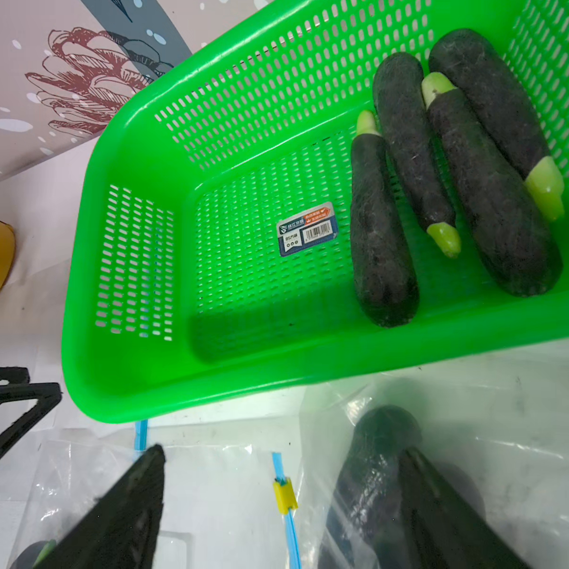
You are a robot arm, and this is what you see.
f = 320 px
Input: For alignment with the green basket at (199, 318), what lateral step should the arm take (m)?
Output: left by 0.080
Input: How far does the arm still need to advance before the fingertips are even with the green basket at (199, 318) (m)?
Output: 0.197
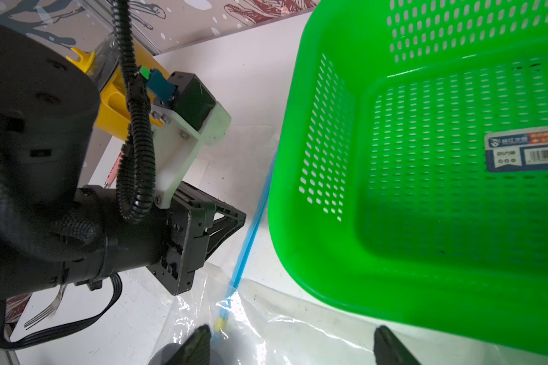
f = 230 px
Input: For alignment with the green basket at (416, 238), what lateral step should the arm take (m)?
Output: right by 0.107
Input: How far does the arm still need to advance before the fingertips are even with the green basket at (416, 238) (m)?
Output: 0.107
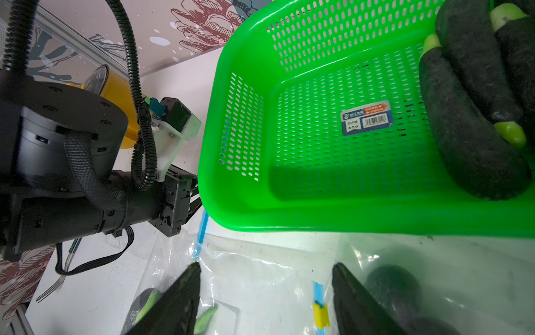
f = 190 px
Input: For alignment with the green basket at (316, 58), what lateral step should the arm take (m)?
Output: right by 0.072
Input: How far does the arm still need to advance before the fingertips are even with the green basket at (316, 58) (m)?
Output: 0.253
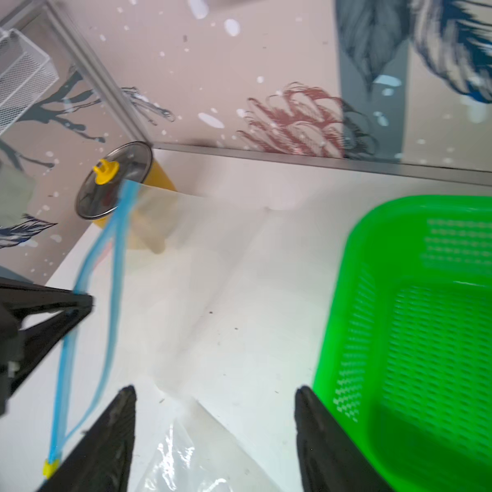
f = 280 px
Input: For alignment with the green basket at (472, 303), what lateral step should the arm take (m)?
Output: right by 0.265
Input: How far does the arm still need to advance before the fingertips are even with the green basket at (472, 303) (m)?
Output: 0.169
